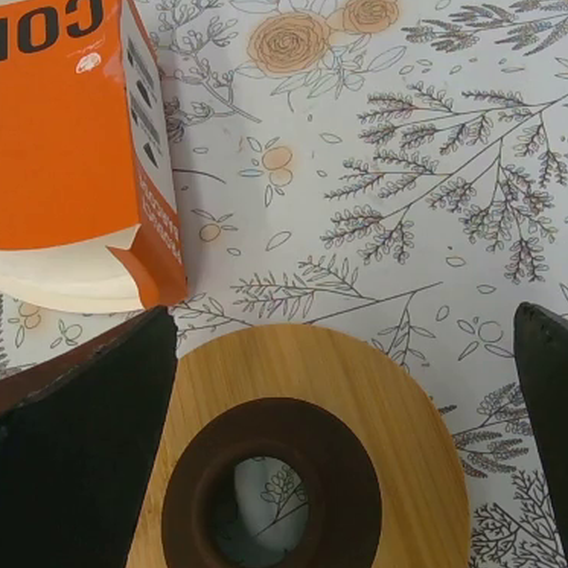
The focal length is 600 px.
- Give the lateral move that would center the gripper on the orange filter pack. No need to be exact.
- Close to 5 in left.
- What depth would a depth sensor at the camera report for the orange filter pack? No need to be exact.
- Approximately 8 in.
